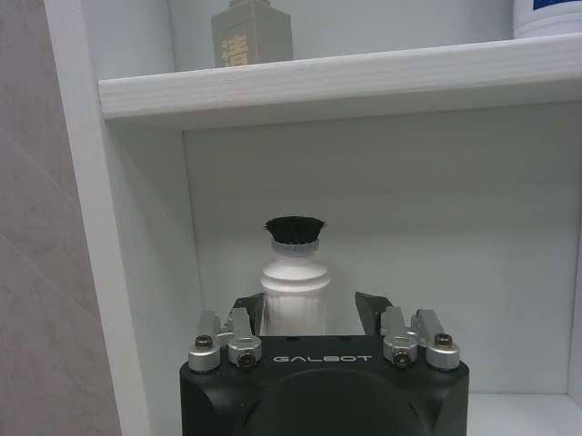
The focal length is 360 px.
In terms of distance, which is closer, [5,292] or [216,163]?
[216,163]

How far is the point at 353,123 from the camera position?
23.1 centimetres

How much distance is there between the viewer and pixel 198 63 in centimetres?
23.2

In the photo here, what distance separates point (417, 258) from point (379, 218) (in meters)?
0.039

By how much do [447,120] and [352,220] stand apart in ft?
0.288

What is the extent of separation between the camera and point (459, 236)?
238 mm

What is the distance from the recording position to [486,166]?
0.228 metres

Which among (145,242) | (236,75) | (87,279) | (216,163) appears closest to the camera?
(236,75)

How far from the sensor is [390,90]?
0.148m

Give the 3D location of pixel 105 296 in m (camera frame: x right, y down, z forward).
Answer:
(-0.091, 0.037, 0.172)

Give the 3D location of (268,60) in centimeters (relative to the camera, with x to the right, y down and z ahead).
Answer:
(-1.3, -8.5, 18.7)

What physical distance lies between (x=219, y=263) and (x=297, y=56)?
15.0cm

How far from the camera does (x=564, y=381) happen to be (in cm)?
24.7

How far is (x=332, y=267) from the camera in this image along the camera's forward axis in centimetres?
25.1

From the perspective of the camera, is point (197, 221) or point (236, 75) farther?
point (197, 221)

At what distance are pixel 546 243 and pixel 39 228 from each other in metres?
0.369

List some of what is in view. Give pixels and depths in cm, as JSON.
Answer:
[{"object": "black cap", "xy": [296, 231], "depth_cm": 19.3}, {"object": "squat grey bottle", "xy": [252, 34], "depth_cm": 18.1}]

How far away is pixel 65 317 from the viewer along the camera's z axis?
0.940 ft
